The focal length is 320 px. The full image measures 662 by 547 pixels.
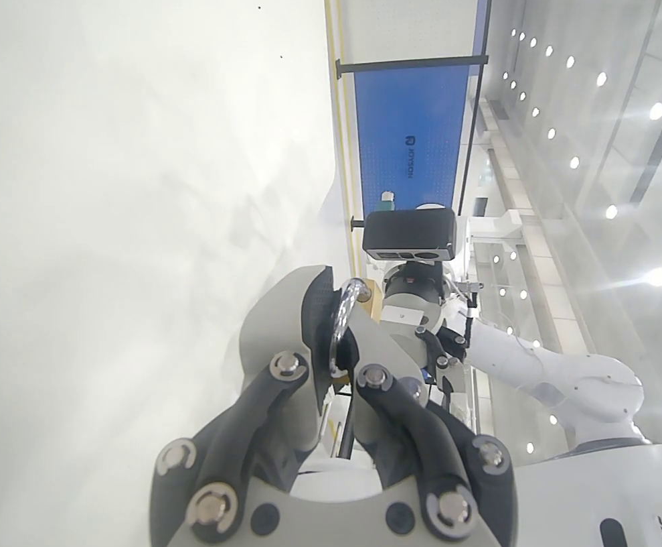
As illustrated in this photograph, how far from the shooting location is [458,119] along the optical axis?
2687 mm

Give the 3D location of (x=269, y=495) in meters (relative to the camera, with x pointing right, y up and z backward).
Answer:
(-0.013, -0.045, -0.061)

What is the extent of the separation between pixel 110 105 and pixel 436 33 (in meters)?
2.894

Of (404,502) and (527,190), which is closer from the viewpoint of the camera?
(404,502)

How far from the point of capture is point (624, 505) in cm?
31.6

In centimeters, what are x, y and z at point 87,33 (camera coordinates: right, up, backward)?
(-11.0, 10.8, -14.4)

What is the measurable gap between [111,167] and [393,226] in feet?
0.570

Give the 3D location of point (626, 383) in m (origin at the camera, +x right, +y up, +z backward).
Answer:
(0.472, -0.173, -0.463)

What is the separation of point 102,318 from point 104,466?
8.1cm

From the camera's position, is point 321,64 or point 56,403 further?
point 321,64

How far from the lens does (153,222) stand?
0.192 metres

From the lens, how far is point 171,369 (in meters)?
0.213

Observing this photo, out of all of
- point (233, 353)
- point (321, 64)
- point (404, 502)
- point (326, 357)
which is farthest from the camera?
point (321, 64)

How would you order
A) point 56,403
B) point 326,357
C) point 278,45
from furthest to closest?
point 278,45 > point 56,403 > point 326,357

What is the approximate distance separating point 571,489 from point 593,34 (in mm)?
6283

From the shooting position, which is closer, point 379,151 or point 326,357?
point 326,357

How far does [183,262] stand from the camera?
0.219m

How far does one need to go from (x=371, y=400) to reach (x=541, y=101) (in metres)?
7.200

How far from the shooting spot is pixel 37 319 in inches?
5.12

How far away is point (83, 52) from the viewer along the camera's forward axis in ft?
0.470

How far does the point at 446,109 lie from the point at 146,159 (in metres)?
2.988

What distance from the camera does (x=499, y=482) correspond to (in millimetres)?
64

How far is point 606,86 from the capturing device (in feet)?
13.712
